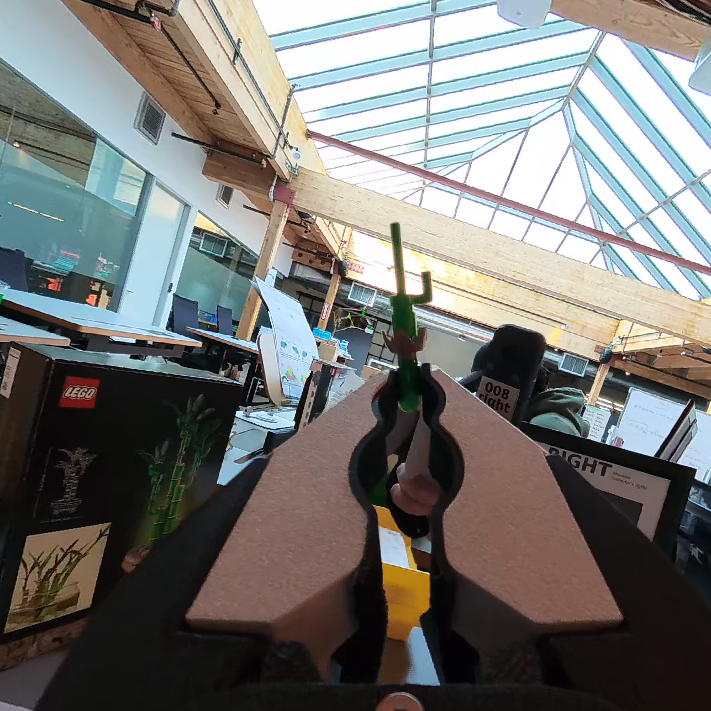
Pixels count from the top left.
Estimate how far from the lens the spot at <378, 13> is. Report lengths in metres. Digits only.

5.268

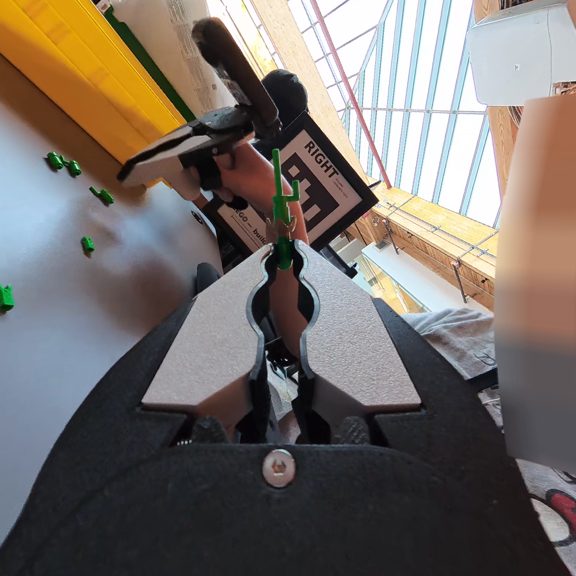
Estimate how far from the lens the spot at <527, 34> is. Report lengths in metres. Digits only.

1.523

